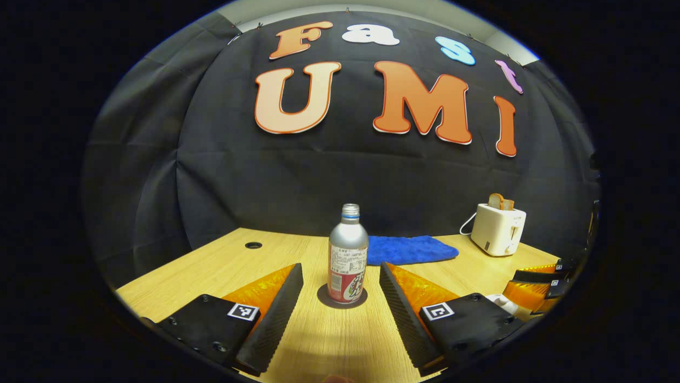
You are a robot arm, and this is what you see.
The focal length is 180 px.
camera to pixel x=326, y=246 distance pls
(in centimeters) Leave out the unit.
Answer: 50.6
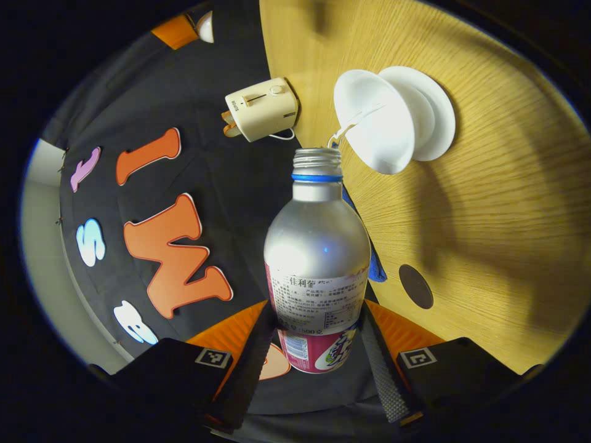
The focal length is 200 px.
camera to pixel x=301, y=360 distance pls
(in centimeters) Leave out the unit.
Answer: 11.0
